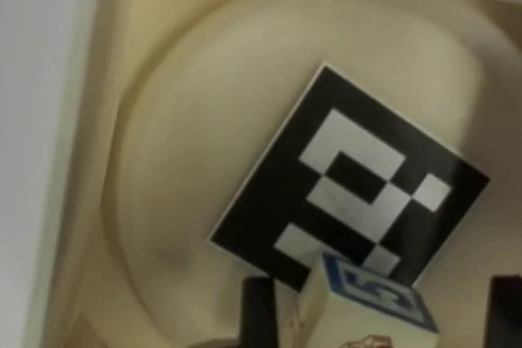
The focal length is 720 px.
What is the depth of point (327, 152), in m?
0.179
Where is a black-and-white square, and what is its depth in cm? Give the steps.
Position in the image: (351, 176)
Endpoints: (293, 287), (406, 121)
Size in pixels = sqrt((406 - 293)**2 + (287 - 121)**2) = 201 px
Actual size ~ 5.1 cm
Depth = focal length * actual size / size in pixels = 720 * 5.1 / 201 = 18.3 cm
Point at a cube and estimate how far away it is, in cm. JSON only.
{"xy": [366, 345], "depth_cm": 16.5}
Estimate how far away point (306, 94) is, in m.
0.174
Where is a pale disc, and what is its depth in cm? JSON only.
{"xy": [213, 118], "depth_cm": 17.7}
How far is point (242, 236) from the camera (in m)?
0.186
